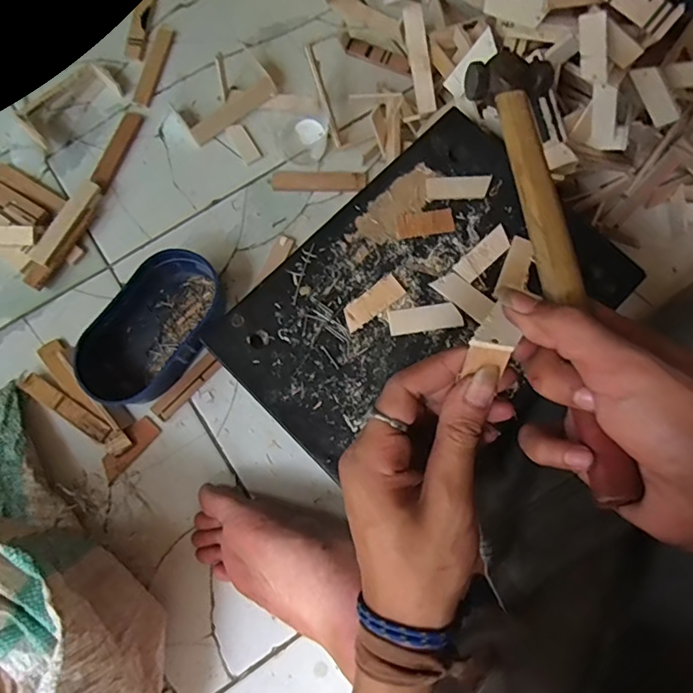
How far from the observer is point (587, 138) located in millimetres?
429

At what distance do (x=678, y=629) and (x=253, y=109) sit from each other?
0.604m

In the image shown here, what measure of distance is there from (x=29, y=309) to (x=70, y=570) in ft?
0.842

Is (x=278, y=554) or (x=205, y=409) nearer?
(x=278, y=554)

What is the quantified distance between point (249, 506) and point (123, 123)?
1.383 feet

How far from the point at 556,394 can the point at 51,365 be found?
1.511 feet

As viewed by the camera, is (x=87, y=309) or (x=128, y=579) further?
(x=87, y=309)

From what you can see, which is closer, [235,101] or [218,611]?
[218,611]

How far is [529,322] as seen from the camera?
238mm

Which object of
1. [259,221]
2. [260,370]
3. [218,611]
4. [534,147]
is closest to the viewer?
[534,147]

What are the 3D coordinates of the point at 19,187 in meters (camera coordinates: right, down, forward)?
(-0.336, -0.164, 0.528)

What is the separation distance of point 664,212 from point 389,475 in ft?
1.570

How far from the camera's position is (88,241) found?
1.724ft

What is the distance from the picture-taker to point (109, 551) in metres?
0.445

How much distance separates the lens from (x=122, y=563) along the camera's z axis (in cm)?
45.2

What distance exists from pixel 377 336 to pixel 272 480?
0.194 meters

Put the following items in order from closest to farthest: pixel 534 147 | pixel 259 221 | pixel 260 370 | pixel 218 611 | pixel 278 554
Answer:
1. pixel 534 147
2. pixel 260 370
3. pixel 278 554
4. pixel 218 611
5. pixel 259 221

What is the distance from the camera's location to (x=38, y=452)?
46.9cm

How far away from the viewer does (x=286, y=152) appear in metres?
0.546

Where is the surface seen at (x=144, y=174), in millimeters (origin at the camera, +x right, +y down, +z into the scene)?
(-213, -182, 543)

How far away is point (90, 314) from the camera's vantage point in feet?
1.666

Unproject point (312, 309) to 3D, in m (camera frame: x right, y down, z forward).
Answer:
(-0.025, -0.028, 0.381)

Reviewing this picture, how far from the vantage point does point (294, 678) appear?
461 millimetres
